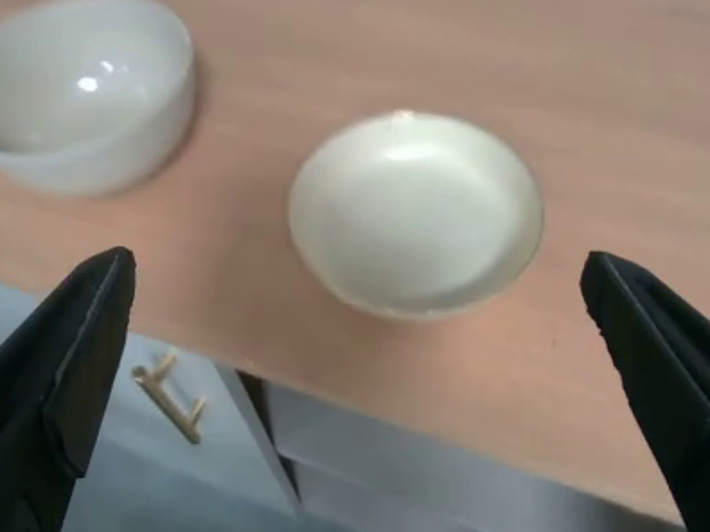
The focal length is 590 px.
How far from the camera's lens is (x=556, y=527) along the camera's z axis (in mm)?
576

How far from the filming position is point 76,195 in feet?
1.25

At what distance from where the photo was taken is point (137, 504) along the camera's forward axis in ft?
3.19

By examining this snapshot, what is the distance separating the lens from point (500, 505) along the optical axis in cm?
58.8

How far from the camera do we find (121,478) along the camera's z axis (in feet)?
3.26

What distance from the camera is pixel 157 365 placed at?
0.45 m
